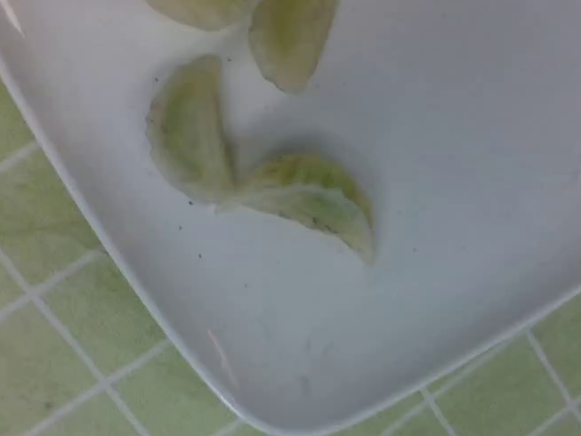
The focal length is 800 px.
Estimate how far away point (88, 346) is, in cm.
27.9
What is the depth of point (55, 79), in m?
0.26
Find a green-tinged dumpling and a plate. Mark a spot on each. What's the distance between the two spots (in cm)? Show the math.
Green-tinged dumpling: pixel (186, 125), depth ≈ 26.2 cm
Plate: pixel (542, 123), depth ≈ 30.1 cm
Offset in the image plane ≈ 12.8 cm
Depth offset = 30.1 − 26.2 = 3.9 cm
Straight-line distance = √(offset in the image plane² + depth offset²) = √(12.8² + 3.9²) = 13.4 cm
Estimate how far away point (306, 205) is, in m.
0.28
